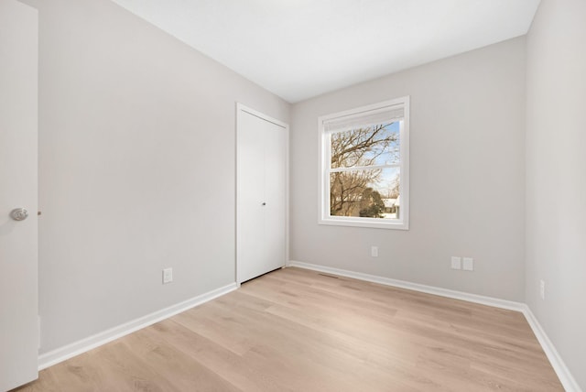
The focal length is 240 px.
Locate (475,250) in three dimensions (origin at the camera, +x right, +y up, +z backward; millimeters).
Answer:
(1824, -544, -2377)

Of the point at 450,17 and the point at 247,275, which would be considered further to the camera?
the point at 247,275

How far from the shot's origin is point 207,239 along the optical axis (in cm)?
248

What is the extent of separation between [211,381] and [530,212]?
2734 millimetres

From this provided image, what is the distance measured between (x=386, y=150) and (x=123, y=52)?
9.28 feet

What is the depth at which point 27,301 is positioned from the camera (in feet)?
4.29

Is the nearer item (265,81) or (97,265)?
(97,265)

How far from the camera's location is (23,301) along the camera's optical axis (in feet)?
4.25

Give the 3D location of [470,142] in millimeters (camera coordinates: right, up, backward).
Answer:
(1784, 539, -2396)

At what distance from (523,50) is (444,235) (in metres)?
1.85

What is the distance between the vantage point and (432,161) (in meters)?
2.60

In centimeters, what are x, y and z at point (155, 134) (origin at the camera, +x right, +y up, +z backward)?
(-118, 53, -204)

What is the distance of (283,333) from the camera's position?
1.84 meters

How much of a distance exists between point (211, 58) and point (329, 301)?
2.84 metres

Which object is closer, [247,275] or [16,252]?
[16,252]

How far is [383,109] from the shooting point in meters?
2.95

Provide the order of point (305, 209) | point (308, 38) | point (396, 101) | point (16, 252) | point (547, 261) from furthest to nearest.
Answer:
point (305, 209) → point (396, 101) → point (308, 38) → point (547, 261) → point (16, 252)

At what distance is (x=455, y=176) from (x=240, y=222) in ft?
7.94

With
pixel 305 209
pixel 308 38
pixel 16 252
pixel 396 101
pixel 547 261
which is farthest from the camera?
pixel 305 209

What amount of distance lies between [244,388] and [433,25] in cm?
301

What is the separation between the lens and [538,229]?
1845mm

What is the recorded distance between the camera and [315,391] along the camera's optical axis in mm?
1273

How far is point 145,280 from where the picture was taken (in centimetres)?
197
